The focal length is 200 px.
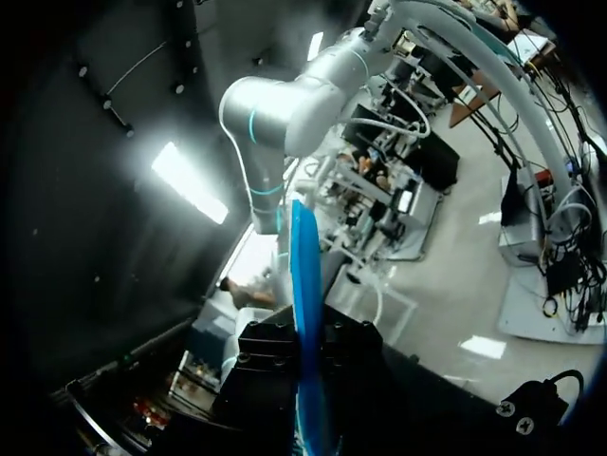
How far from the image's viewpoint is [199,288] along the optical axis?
501.9 centimetres

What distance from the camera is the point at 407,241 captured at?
6.000 feet

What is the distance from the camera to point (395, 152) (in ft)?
5.90

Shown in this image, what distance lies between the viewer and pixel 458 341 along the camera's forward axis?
29.82 inches

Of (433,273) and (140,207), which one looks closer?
(433,273)

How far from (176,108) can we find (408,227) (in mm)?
2985

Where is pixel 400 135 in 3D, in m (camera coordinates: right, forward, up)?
(0.980, 1.809, 1.055)

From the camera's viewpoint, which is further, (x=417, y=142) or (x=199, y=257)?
(x=199, y=257)

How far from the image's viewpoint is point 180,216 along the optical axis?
3.06 meters

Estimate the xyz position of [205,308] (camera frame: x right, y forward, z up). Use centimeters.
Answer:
(-297.3, 491.3, -212.4)

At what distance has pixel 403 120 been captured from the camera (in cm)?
313.1

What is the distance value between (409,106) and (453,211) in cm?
273.0

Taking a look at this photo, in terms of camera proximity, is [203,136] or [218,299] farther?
[218,299]

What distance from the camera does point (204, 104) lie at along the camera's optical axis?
1920 mm

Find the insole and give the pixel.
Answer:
(305, 285)

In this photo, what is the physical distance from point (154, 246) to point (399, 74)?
589.5 centimetres

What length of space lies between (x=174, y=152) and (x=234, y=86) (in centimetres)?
165.4

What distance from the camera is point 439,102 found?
2685 mm
